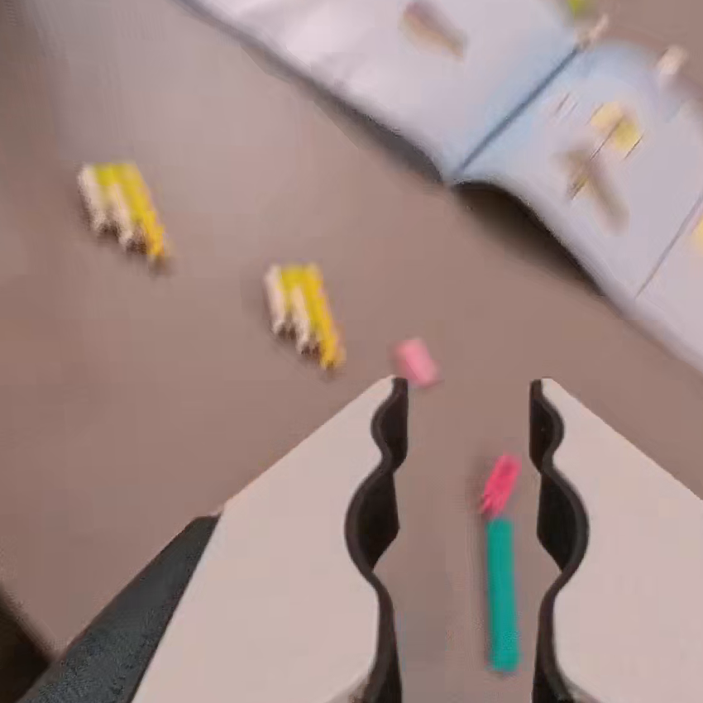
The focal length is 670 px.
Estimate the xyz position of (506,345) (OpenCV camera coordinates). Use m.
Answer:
(0.062, 0.000, 0.253)

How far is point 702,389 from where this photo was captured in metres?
0.25

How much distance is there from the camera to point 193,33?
313 millimetres

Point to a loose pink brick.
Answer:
(418, 361)

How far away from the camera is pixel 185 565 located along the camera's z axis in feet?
0.29

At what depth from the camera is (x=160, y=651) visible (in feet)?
0.25

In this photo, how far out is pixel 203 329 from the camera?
9.46 inches

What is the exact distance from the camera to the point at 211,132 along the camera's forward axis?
11.28 inches

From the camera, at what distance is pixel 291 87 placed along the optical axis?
1.003 feet

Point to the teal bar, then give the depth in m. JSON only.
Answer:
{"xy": [500, 593], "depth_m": 0.198}

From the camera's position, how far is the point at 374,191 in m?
0.28
